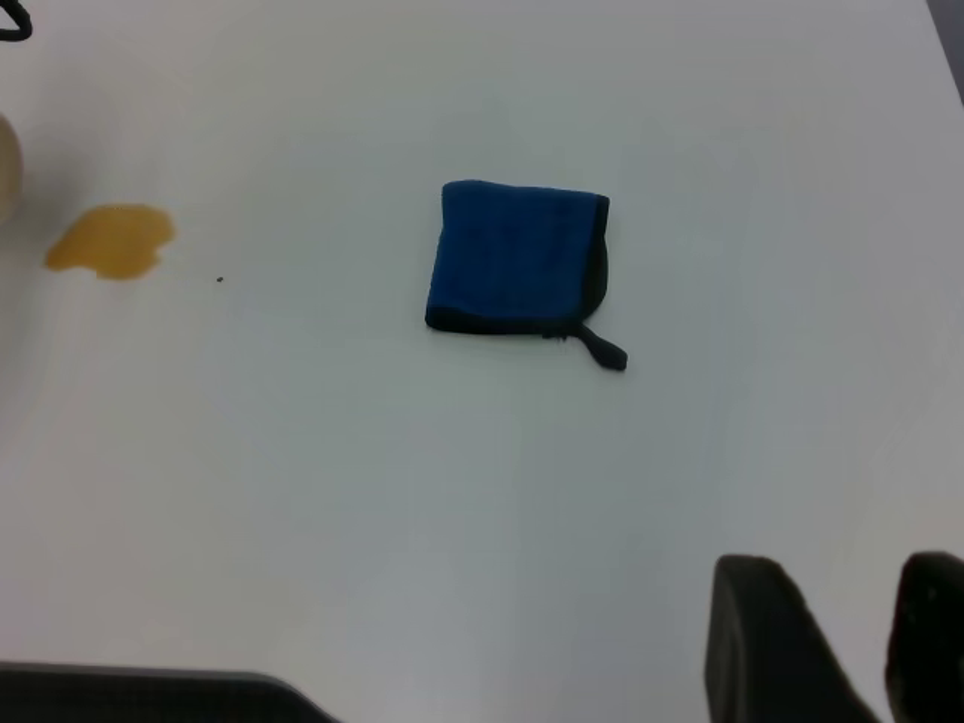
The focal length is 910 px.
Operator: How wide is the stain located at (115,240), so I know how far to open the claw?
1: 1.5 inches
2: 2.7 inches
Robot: 2
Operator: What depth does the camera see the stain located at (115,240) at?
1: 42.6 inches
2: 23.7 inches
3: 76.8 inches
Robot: 2
